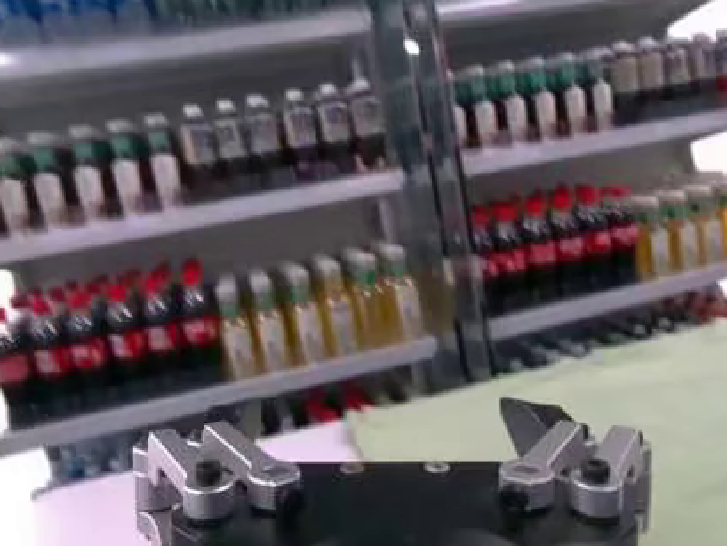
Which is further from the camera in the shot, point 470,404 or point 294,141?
point 294,141

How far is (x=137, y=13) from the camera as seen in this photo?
816 millimetres

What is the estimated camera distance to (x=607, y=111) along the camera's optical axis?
0.945 m

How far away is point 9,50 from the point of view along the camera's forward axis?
783mm

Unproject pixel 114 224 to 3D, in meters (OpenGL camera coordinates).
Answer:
(-0.325, 0.063, -0.753)

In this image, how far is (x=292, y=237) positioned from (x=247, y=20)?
34.2 centimetres

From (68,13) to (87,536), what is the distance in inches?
27.07

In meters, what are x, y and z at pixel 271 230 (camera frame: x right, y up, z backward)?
(-0.155, 0.071, -0.974)

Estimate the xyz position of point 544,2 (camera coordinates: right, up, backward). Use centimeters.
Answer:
(27.7, 41.4, -89.8)

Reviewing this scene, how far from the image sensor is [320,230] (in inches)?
39.11

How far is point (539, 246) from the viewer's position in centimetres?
88.2

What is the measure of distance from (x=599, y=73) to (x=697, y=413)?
0.656 metres

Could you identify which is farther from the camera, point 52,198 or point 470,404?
point 52,198

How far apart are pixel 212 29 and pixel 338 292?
42.6cm

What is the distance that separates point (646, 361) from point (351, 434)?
0.282 m

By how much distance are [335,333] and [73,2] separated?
58.9cm

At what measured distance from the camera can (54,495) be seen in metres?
0.473

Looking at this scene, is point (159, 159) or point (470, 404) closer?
point (470, 404)

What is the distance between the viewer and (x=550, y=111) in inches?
35.59

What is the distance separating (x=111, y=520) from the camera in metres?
0.427

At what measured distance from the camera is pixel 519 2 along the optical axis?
885 mm
